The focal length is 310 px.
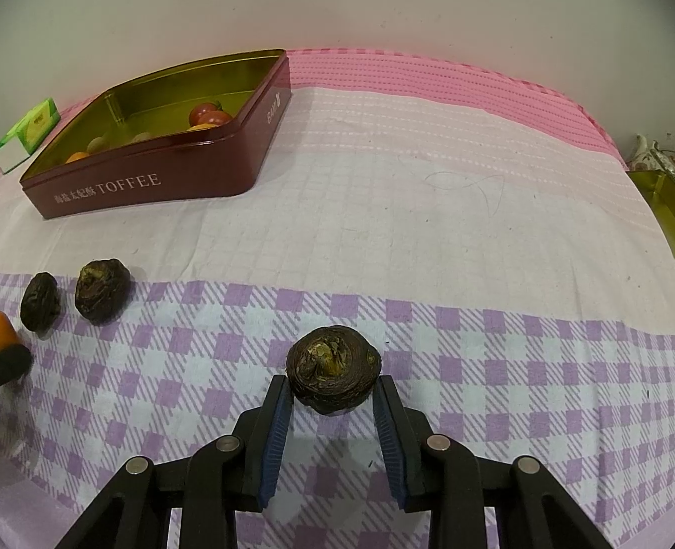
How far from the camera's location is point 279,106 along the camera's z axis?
0.23 meters

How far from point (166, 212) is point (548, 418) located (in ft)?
0.84

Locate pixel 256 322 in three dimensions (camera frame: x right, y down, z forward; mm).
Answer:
(-38, 22, 141)

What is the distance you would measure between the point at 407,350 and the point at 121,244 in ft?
0.61

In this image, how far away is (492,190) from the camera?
0.657ft

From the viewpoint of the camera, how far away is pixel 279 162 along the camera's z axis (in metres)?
0.21

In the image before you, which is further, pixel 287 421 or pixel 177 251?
pixel 177 251

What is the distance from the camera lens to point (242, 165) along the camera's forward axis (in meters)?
0.18

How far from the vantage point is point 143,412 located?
114 mm

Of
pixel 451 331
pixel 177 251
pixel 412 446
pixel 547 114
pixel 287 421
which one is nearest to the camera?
pixel 412 446

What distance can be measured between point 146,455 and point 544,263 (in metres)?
0.24

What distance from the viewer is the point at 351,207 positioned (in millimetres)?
184

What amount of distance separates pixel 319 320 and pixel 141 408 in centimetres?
9.8

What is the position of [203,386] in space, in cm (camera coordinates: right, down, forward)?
(-6.0, 4.9, 12.3)

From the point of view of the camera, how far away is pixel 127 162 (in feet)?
0.52

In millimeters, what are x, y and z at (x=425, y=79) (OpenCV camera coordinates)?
(108, -242, 317)

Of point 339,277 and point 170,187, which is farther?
point 170,187

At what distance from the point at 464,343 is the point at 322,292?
0.241 feet

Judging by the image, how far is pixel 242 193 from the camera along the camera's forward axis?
0.628ft

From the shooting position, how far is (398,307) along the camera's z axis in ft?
0.48

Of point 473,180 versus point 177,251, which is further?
point 473,180

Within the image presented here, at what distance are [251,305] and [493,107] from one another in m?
0.34

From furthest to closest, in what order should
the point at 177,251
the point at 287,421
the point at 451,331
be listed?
the point at 177,251 → the point at 451,331 → the point at 287,421
